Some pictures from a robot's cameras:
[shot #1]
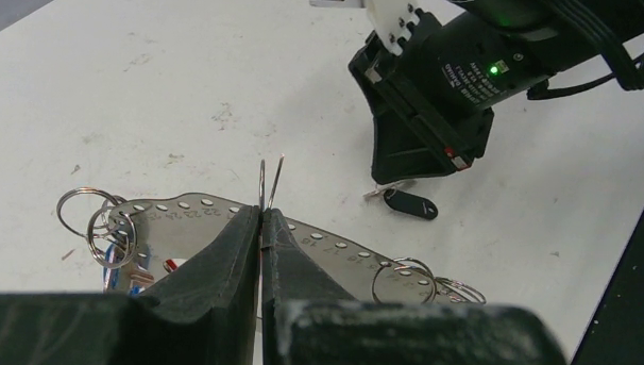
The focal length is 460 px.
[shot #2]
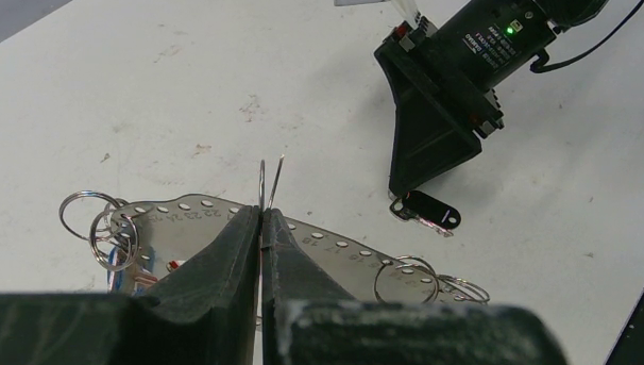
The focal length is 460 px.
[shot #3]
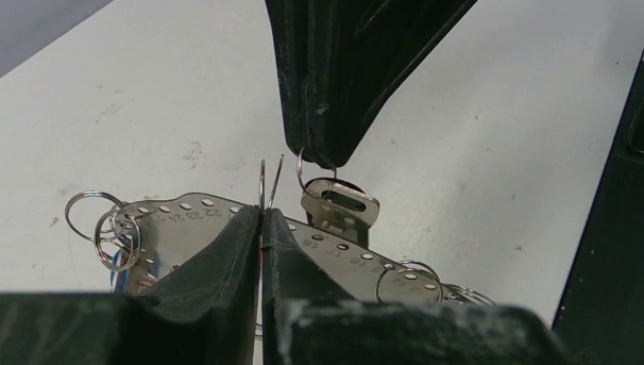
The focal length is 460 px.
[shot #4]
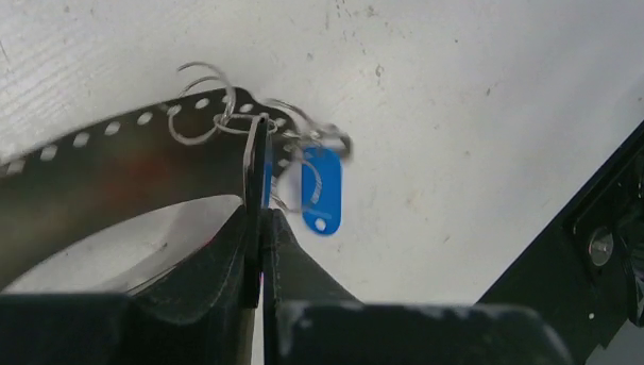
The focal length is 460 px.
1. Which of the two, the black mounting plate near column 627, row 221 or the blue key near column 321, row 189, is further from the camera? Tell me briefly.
The black mounting plate.
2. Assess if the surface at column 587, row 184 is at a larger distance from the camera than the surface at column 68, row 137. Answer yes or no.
yes
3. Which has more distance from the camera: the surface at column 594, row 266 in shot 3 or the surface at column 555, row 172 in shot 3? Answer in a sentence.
The surface at column 555, row 172 in shot 3, it's more distant.
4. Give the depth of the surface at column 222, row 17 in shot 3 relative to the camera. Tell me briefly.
Somewhere near 642 millimetres.
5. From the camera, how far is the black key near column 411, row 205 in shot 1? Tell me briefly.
Estimated at 386 millimetres.
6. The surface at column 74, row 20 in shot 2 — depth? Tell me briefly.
Roughly 568 millimetres from the viewpoint.
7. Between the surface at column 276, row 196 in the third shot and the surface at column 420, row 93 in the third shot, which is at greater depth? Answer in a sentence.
That would be the surface at column 420, row 93 in the third shot.
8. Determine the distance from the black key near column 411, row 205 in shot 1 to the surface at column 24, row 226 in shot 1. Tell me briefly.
Best guess: 339 millimetres.
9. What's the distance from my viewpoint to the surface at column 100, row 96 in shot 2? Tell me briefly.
Around 485 millimetres.
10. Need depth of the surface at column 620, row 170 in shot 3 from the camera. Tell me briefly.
Looks like 427 millimetres.
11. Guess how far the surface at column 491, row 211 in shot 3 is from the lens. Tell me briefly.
About 411 millimetres.
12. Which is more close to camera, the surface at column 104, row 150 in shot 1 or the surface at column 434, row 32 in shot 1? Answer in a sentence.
The surface at column 434, row 32 in shot 1 is closest.
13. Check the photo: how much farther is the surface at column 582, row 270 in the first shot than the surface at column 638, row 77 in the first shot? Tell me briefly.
Roughly 137 millimetres.
